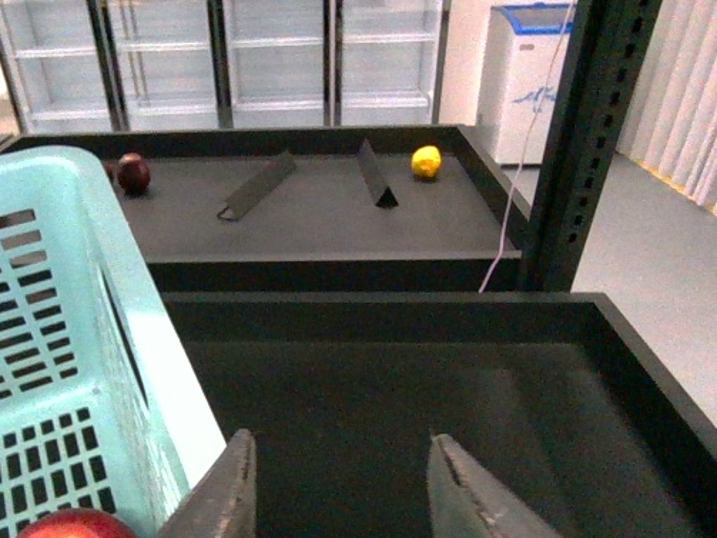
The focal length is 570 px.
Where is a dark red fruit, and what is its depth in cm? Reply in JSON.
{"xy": [131, 173], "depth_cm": 127.1}
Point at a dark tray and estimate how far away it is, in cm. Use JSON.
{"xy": [552, 405], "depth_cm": 69.3}
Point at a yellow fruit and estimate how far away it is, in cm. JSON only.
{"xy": [426, 161], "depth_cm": 131.6}
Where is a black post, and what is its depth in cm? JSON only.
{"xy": [592, 120], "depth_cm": 66.1}
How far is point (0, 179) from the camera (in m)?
0.333
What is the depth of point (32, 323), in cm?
38.9
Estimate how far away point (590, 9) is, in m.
0.618
